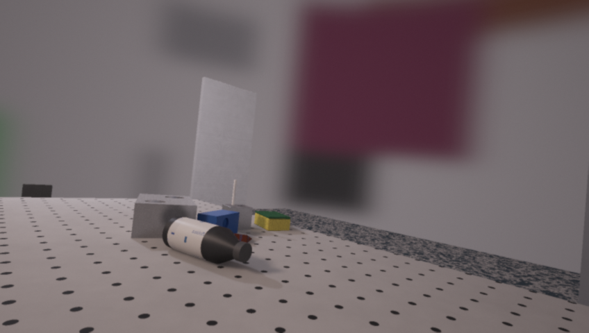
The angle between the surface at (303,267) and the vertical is 90 degrees.
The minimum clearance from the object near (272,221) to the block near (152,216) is 0.189 m.
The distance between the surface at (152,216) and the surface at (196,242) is 0.182 m.
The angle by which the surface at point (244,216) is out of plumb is 0 degrees.
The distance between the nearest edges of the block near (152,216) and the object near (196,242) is 0.059 m.
